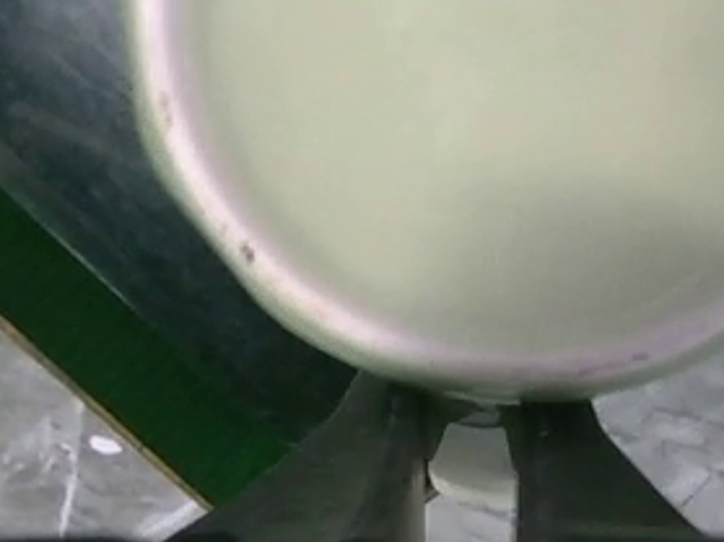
### Pixel <652, 213> — depth?
Roughly 10.1 cm.

### is pixel <463, 424> nearer to camera compared to pixel <567, 268>
Reply YES or NO.
NO.

### How far does the camera sit from pixel <216, 439>?
Roughly 23.4 cm.

### What's the distance to pixel <720, 322> from the camera position?
Roughly 10.4 cm.

### Let me know how far beyond pixel <424, 125> pixel <476, 455> sits along the viewing direction.
Roughly 2.9 cm.

### Please estimate how far pixel <463, 424> lies from pixel <652, 213>.
Roughly 4.0 cm.

